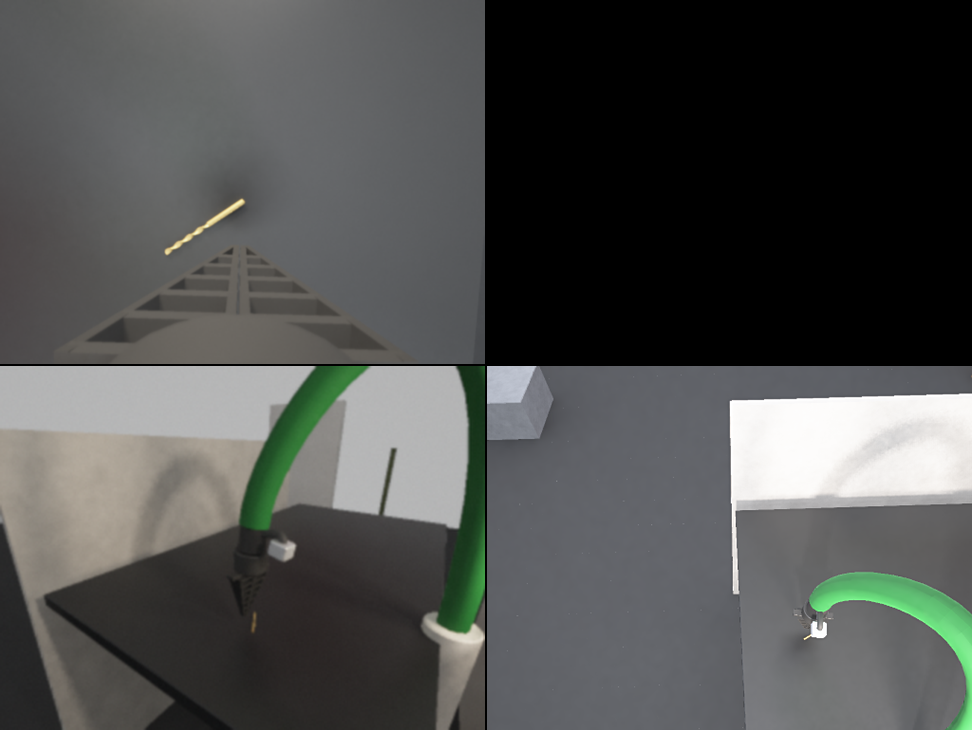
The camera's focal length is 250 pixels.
Question: Give the range difference of the point at (x=78, y=270) relative to the point at (x=196, y=24).
Answer: 0.024 meters

Question: Of the point at (x=412, y=285) and the point at (x=394, y=20), is the latter farther from the camera? Write 1 for yes and 0 for no.
Answer: 0

Question: how far apart the point at (x=24, y=180) and the point at (x=196, y=24)
Answer: 0.141 meters

Question: What is the Euclidean distance between the point at (x=394, y=20) and the point at (x=51, y=178)?
Answer: 0.227 meters

Question: So how far away from us is the point at (x=51, y=178) in this picture?
Answer: 0.156 meters

Question: Estimate depth: the point at (x=171, y=267).
Answer: 0.169 meters

